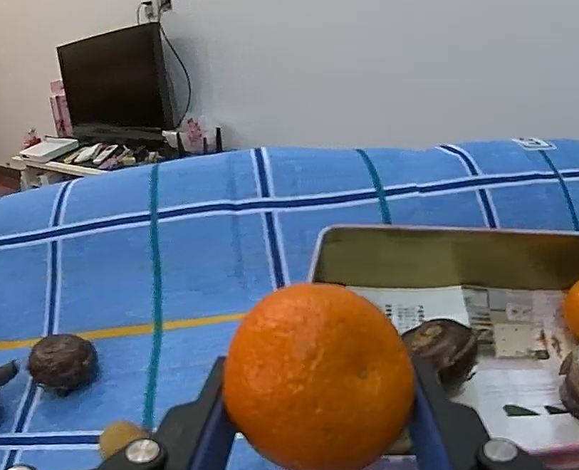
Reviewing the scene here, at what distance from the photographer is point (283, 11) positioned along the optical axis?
51.81 inches

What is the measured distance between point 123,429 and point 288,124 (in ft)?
4.67

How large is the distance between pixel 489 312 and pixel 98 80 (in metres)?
1.97

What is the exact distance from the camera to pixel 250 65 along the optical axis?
1.48 metres

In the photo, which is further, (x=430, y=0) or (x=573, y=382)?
(x=430, y=0)

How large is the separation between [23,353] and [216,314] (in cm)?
13.2

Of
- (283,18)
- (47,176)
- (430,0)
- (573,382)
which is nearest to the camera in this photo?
(573,382)

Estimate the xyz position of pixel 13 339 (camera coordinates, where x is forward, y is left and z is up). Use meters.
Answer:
(0.243, 0.186, -0.066)

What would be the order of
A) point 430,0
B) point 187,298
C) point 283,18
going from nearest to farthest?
point 187,298 < point 430,0 < point 283,18

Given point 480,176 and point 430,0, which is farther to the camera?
point 430,0

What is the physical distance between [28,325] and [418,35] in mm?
1207

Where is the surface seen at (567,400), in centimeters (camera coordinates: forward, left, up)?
(16.4, -13.1, -7.8)

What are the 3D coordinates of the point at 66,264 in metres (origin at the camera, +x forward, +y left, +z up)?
(0.274, 0.155, -0.019)

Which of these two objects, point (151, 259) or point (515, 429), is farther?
point (151, 259)

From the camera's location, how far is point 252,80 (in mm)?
1507

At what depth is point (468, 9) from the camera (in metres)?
1.01

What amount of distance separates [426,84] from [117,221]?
1.12m

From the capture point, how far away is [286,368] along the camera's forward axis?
85 millimetres

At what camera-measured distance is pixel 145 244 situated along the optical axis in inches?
11.06

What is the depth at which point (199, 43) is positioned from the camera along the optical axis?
5.106ft

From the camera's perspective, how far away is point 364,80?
1.28 m

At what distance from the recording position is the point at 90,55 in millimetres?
1720

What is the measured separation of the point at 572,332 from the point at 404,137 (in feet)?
3.81
